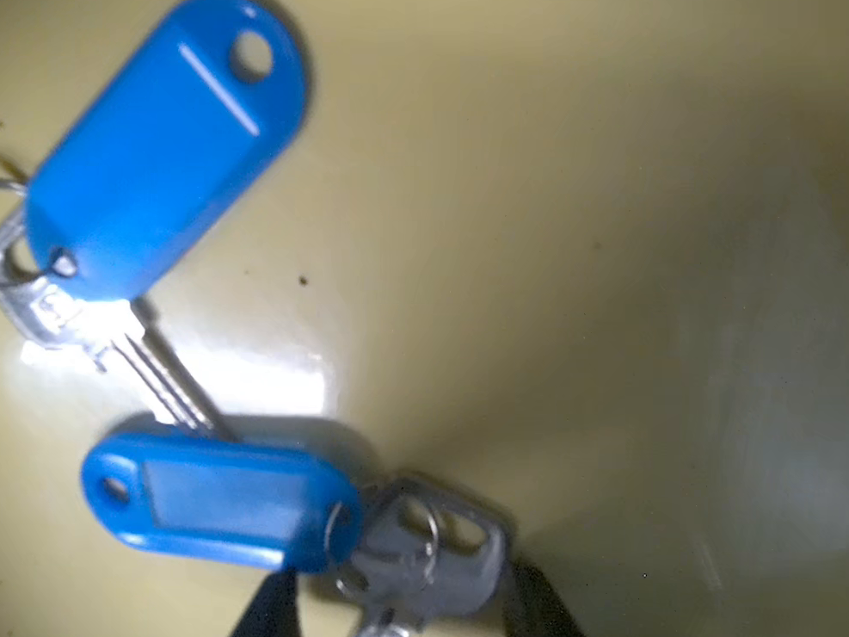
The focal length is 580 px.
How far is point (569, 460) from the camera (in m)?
0.092
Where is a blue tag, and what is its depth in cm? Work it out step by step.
Location: (185, 128)
Opposite edges: (72, 257), (279, 20)
Span in the image = sqrt((279 - 72)^2 + (257 - 20)^2) = 315 px
True span: about 4.6 cm
Depth = focal length * true span / span in the image = 580 * 4.6 / 315 = 8.5 cm
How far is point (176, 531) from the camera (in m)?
0.101
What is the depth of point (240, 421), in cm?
10.1
